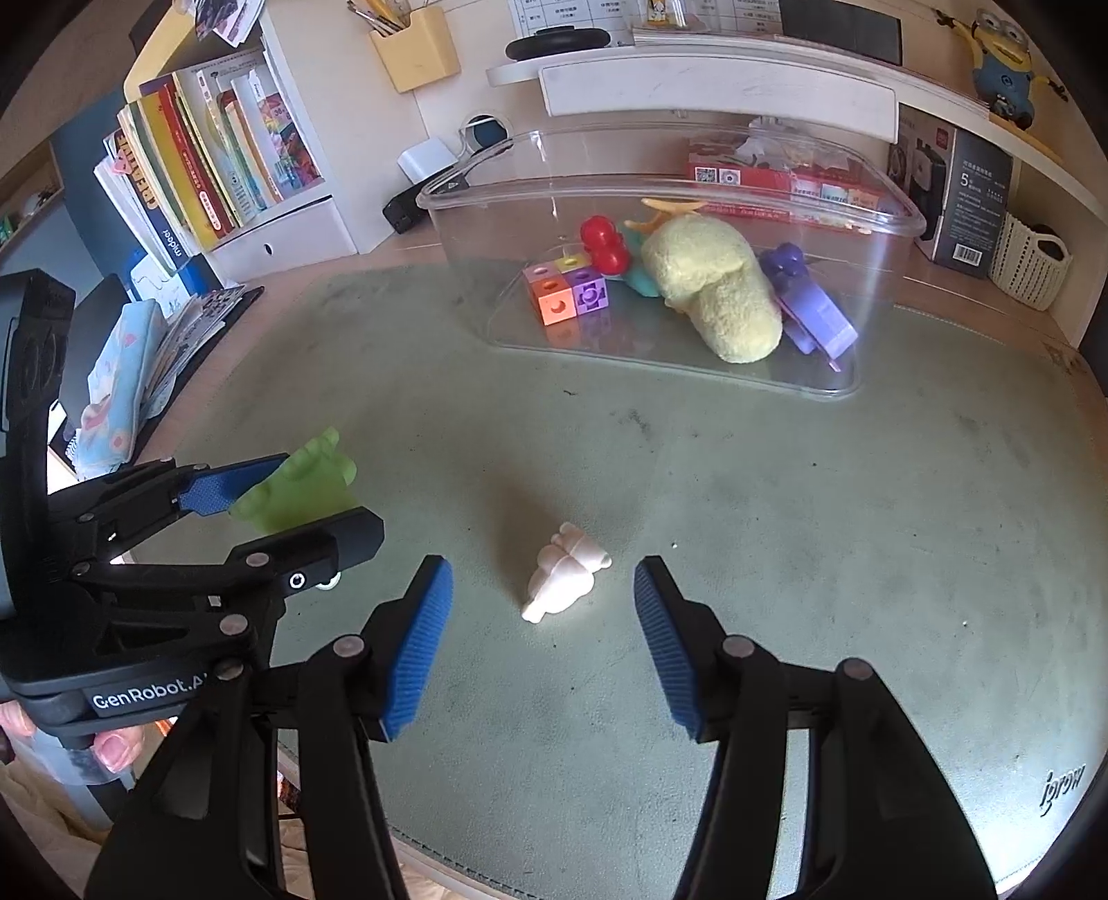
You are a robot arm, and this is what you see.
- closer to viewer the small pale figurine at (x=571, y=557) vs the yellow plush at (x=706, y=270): the small pale figurine
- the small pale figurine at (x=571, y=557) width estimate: 1.9 cm
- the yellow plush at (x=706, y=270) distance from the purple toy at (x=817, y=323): 5.5 cm
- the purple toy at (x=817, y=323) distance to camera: 14.6 cm
